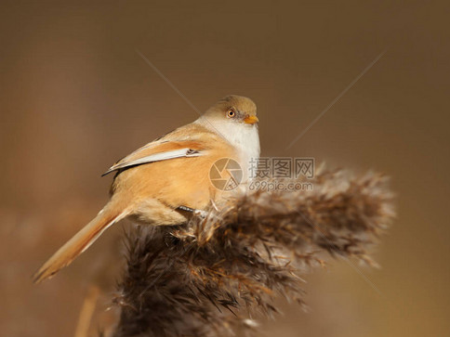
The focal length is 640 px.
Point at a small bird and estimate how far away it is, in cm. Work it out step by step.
Location: (170, 174)
Endpoints: (33, 277), (256, 113)
Apparent size = sqrt((256 - 33)**2 + (277 - 113)**2) = 277 px
Actual size ~ 13.5 cm
Depth = focal length * actual size / apparent size = 640 * 13.5 / 277 = 31.2 cm
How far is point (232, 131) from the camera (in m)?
0.36
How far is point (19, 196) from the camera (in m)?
0.41
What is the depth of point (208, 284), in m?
0.26
